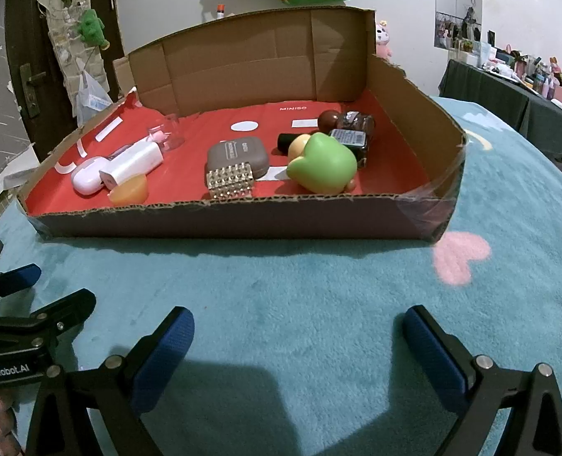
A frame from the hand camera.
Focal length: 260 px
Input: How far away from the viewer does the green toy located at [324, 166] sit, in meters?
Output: 0.150 m.
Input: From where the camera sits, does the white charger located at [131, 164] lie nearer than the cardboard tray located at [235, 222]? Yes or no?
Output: No.
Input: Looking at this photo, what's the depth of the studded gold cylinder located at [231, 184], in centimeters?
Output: 16.1 cm.
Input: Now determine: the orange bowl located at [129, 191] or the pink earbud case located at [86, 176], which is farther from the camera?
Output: The pink earbud case.
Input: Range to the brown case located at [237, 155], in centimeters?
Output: 18.7 cm.
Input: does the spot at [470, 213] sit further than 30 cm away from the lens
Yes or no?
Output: No.
